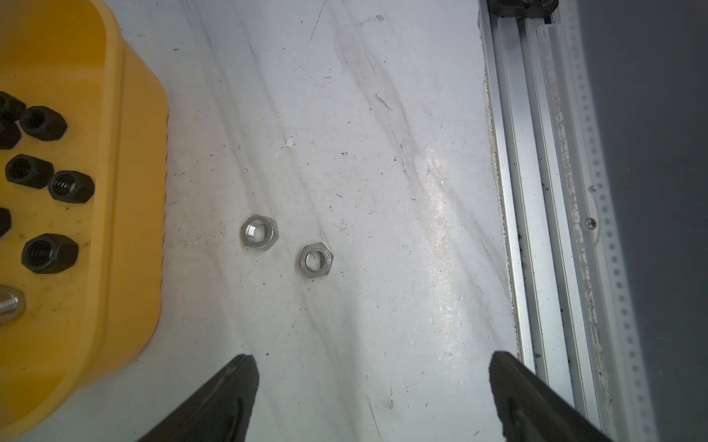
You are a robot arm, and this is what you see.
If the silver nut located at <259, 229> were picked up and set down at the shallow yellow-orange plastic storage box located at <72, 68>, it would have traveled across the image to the left.
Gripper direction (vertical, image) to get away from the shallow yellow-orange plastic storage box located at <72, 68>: down.
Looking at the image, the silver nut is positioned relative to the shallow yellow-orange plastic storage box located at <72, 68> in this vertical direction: down.
